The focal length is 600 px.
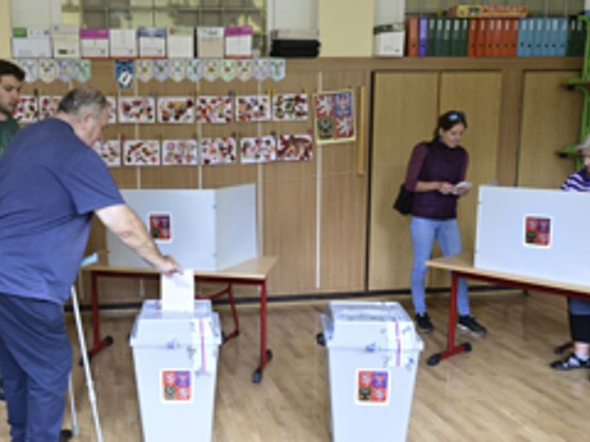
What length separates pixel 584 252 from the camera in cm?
308

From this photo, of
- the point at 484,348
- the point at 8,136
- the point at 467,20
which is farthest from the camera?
the point at 467,20

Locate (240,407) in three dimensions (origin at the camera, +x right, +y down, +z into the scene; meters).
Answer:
(-0.29, 0.97, 3.09)

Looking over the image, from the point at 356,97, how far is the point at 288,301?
176cm

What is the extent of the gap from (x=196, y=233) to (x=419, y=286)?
180 centimetres

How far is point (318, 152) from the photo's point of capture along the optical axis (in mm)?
4871

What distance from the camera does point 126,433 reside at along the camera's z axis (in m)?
2.78

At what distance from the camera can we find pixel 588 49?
16.3 feet

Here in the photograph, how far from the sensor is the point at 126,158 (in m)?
4.53

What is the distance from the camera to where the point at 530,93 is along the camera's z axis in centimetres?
514

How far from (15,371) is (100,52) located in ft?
9.40

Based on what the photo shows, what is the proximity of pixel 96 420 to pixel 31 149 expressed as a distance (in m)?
1.27

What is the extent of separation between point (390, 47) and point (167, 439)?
11.2ft

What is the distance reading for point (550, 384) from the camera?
3.44 meters

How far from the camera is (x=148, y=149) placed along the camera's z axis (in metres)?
4.55

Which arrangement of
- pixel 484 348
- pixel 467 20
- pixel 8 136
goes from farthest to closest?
pixel 467 20 → pixel 484 348 → pixel 8 136

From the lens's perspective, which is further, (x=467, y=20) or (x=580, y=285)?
(x=467, y=20)

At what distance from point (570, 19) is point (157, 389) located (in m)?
4.66

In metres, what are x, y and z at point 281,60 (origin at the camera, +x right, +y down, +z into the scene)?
(-0.11, -1.25, 4.64)

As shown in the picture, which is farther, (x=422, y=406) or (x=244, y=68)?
(x=244, y=68)

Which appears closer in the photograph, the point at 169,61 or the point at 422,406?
the point at 422,406

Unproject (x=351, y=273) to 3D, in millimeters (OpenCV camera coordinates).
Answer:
(473, 443, 5056)

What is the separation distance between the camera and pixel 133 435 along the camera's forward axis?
2767 mm
